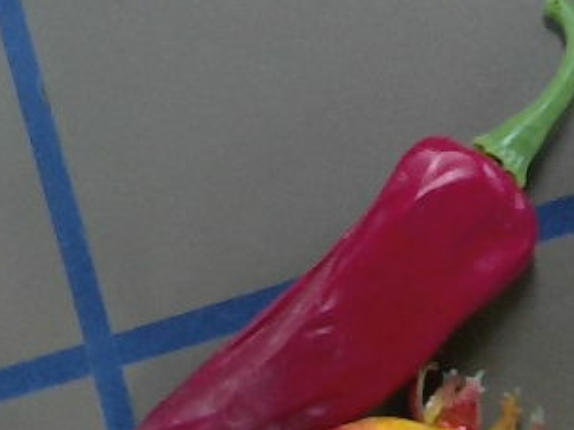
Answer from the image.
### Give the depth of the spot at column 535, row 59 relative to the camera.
0.230 m

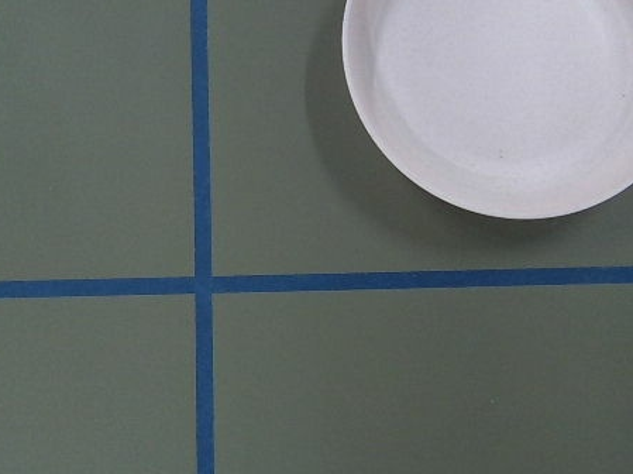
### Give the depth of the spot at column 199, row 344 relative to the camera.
0.373 m

